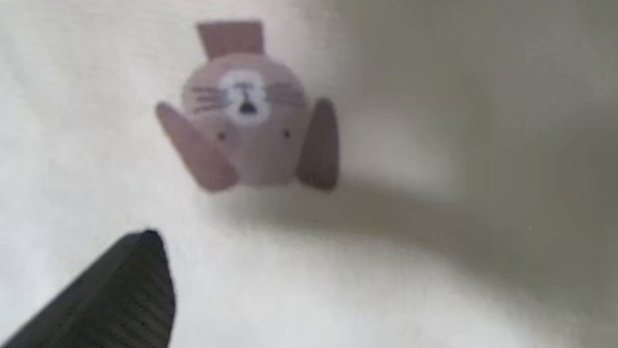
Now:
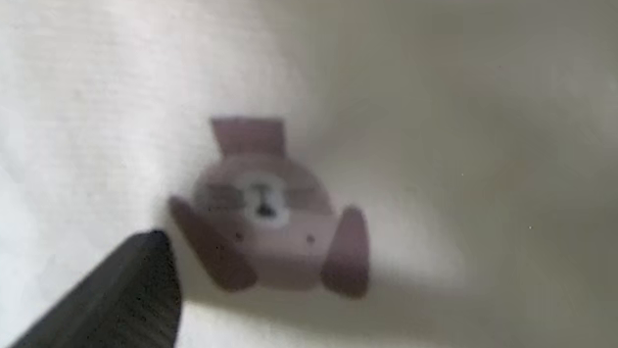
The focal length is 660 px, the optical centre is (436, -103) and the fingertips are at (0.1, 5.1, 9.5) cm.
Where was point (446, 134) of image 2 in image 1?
[413, 39]
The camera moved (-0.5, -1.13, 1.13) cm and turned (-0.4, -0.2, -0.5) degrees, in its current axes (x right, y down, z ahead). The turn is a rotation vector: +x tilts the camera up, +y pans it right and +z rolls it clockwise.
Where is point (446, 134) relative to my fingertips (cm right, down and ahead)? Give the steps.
In image 1: (413, 39)
Lens distortion: small
Without the rotation = (413, 39) rotated by (0.4, 0.2, 0.5) degrees = (414, 34)
Parallax in y = 34 - 134 = -100 px
Pixels from centre = 34 - (-103) = 137 px
Depth = (focal length * move down - pixels from centre * move ahead) / parallax = (660 * (-1.13) - 137 * 1.13) / (-100) = (-745.8 - 154.81) / (-100) = -900.61 / (-100) = 9.0 cm
Right of the camera ~ 0.1 cm
Down from the camera ~ 3.0 cm
Offset = (right, down, depth) - fingertips = (0.1, 3.0, 9.0) - (0.1, 5.1, 9.5) = (0.0, -2.1, -0.5) cm
Between the fingers? no
